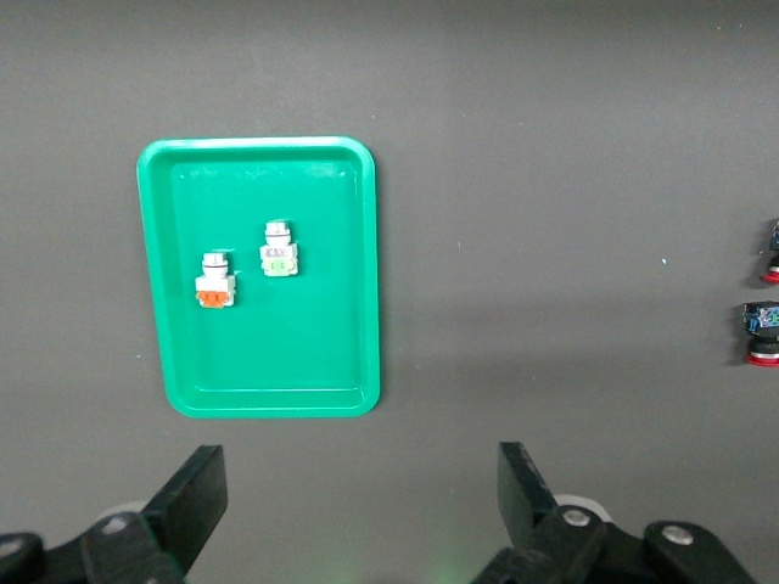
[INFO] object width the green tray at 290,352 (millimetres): 264
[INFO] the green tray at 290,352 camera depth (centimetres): 59.4
